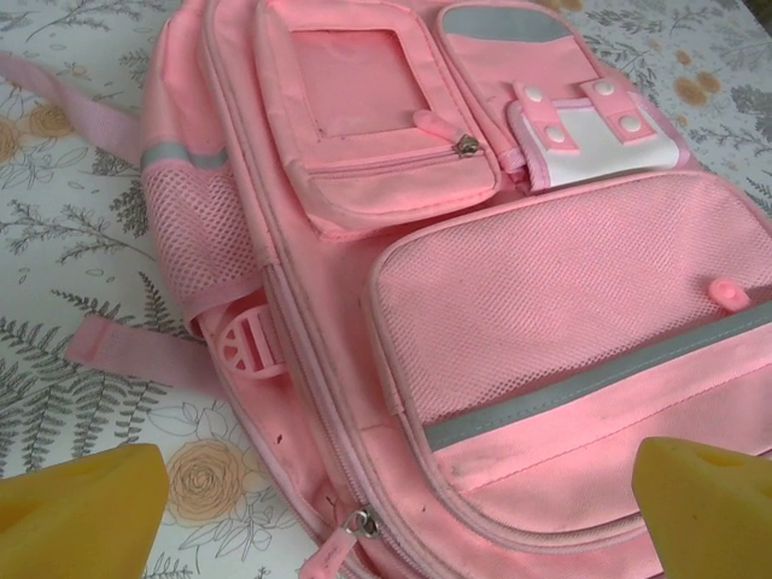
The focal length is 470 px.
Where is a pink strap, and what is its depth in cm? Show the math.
Pixel: (103, 344)
Edges: (143, 378), (155, 332)
Size in pixels = sqrt((155 - 143)^2 + (378 - 332)^2) = 48 px
True size: about 2.4 cm
Depth = focal length * true size / size in pixels = 470 * 2.4 / 48 = 23.5 cm
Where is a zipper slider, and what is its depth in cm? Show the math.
Pixel: (427, 121)
Edges: (415, 112), (475, 152)
Size in pixels = sqrt((475 - 415)^2 + (152 - 112)^2) = 72 px
True size: about 3.9 cm
Depth = focal length * true size / size in pixels = 470 * 3.9 / 72 = 25.5 cm
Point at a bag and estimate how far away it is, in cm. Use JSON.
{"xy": [456, 265], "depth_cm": 21.7}
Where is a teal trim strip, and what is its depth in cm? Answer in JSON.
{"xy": [480, 421], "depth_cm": 18.8}
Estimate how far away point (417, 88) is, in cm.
27.4
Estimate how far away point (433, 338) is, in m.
0.202
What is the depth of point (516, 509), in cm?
17.8
